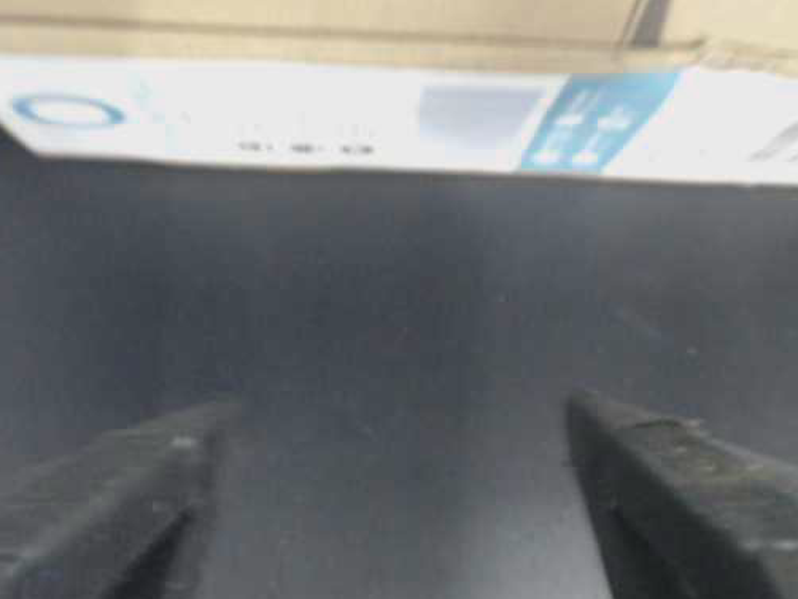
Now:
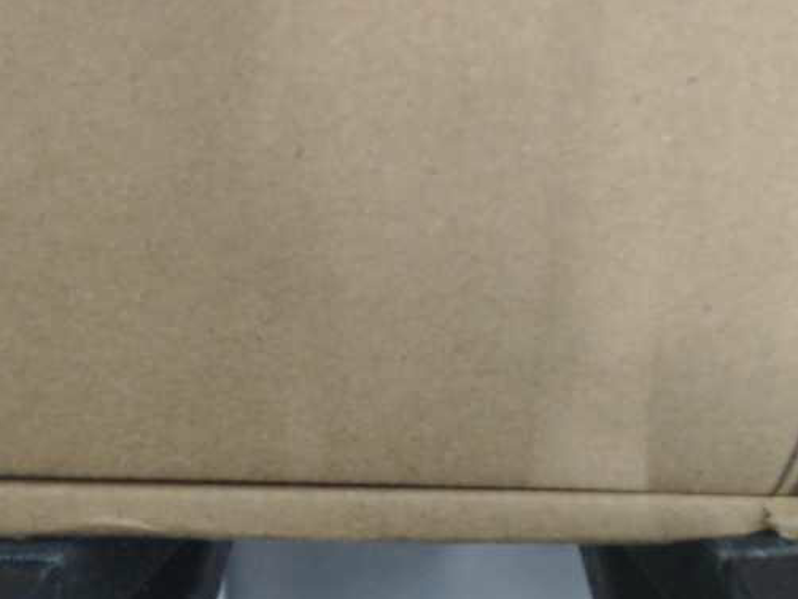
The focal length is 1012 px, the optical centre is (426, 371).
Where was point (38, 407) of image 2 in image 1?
out of view
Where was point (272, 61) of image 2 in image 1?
out of view
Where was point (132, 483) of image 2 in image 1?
out of view
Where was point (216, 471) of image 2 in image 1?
out of view
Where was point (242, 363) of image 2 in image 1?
out of view
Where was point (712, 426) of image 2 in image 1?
out of view
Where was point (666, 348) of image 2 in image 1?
out of view
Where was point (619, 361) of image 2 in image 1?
out of view
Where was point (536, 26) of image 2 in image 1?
out of view
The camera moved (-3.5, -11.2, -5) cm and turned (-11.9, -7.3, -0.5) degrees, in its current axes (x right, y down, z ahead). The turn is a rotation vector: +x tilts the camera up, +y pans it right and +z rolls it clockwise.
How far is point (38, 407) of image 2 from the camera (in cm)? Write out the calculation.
In image 1: out of view, so can't triangulate
Estimated depth ≈ 9.1 cm
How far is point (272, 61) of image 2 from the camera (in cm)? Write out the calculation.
In image 1: out of view, so can't triangulate
Estimated depth ≈ 8.2 cm
